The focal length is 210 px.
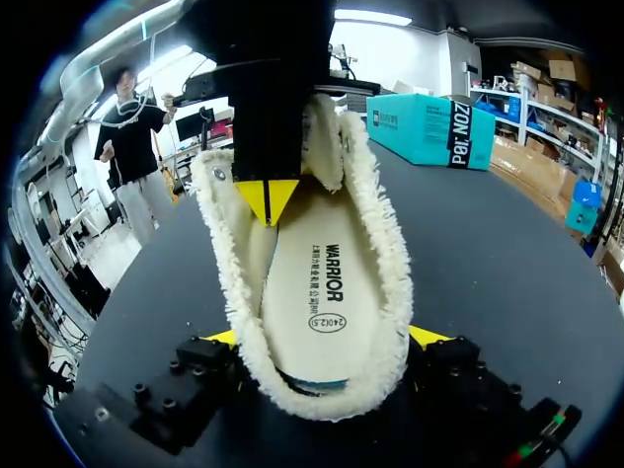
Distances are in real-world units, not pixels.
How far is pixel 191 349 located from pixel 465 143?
19.99 inches

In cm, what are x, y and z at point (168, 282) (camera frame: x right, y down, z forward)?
(-13.9, 4.3, 16.0)

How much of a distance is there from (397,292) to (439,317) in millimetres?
67

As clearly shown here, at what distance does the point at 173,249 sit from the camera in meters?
0.207

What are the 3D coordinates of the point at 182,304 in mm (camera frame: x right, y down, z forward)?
(-107, 55, 138)

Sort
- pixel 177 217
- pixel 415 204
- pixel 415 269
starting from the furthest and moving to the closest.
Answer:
pixel 177 217 → pixel 415 204 → pixel 415 269

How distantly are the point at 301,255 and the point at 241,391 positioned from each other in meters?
0.083

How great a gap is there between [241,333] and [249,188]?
0.092 m

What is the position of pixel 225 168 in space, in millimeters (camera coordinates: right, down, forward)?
(-61, -47, 133)

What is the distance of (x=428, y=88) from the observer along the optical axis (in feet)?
8.135

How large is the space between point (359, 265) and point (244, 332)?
0.223 ft

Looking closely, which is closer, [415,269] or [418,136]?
[415,269]

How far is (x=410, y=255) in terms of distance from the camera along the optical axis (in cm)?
15.7

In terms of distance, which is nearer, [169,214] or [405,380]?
[405,380]

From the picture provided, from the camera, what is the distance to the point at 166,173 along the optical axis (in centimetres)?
214.7

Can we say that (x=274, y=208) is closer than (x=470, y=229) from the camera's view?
Yes

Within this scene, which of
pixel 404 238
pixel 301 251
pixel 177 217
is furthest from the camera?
pixel 177 217

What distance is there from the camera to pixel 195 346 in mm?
65

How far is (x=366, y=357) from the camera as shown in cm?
7.0

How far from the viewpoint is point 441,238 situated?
6.70 inches

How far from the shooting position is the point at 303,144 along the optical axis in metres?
0.135

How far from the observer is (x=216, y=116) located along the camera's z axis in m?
2.568

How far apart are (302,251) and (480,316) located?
129mm
